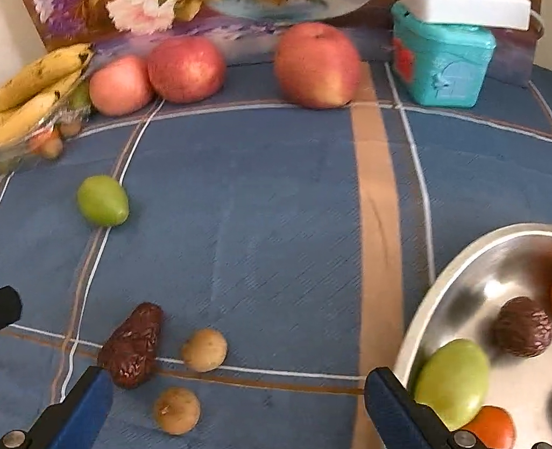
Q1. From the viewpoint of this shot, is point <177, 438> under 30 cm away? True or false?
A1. True.

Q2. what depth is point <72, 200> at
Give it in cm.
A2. Approximately 26.8 cm.

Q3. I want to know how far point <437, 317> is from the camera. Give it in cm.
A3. Approximately 15.3 cm.

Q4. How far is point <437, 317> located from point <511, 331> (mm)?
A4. Approximately 50 mm.

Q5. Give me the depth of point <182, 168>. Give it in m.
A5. Approximately 0.260 m.

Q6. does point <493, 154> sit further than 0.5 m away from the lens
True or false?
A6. False.

